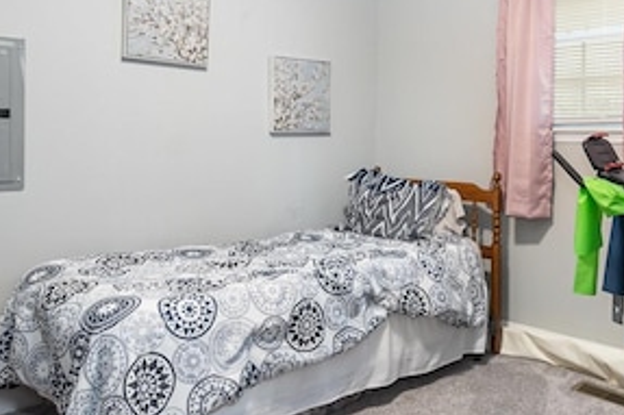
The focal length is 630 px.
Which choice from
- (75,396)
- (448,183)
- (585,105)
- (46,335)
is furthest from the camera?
(448,183)

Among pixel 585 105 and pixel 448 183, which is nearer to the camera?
pixel 585 105

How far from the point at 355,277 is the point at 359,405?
602mm

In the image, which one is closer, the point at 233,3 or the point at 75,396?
the point at 75,396

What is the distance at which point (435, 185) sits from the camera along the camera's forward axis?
3.42 metres

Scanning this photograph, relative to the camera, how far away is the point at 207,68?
337 cm

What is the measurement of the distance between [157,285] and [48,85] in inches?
44.3

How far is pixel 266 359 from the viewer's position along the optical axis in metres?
2.41

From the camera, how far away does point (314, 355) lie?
8.31 ft

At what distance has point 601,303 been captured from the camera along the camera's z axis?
3050mm

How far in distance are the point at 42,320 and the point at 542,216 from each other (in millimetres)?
2301

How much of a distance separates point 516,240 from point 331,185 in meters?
1.18

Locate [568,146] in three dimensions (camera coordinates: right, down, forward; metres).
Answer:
(1.35, -0.32, 3.15)

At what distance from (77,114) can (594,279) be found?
2408 millimetres

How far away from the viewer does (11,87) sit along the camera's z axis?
2835 mm

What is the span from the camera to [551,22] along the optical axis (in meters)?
3.07

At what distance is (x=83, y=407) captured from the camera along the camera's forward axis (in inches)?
83.7

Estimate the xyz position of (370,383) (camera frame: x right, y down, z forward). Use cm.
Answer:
(27, 75, 285)

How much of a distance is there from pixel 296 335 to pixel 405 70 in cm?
207

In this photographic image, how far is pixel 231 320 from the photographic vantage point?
2334mm

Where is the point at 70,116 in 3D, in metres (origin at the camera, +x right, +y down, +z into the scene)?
(-1.06, -0.43, 3.00)

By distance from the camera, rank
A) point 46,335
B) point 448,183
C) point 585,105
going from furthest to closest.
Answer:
point 448,183, point 585,105, point 46,335

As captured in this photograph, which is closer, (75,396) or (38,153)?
(75,396)
